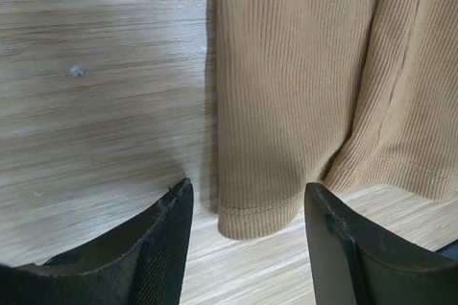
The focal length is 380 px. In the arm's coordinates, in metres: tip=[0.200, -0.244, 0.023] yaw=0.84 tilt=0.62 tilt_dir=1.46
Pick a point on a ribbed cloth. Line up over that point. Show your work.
Ribbed cloth: at (361, 17)
Going straight down, the gripper lands at: (250, 186)
Gap right in the image ≈ 0.058 m
Gap up in the image ≈ 0.057 m
Image right, in the arm's axes = (cos(yaw), sin(yaw)) = (cos(0.84), sin(0.84)) = (0.667, 0.745)
Image up, in the arm's axes = (-sin(yaw), cos(yaw)) = (-0.745, 0.667)
Move = gap right * image right + gap up * image up = 0.058 * (0.667, 0.745) + 0.057 * (-0.745, 0.667) = (-0.004, 0.081) m
Goal = tip + move = (0.200, -0.244) + (-0.004, 0.081) = (0.196, -0.163) m
Length of the move = sqrt((-0.004)^2 + 0.081^2) = 0.081 m
Lined up to begin with (within 0.02 m)? 0.081 >= 0.02, so no
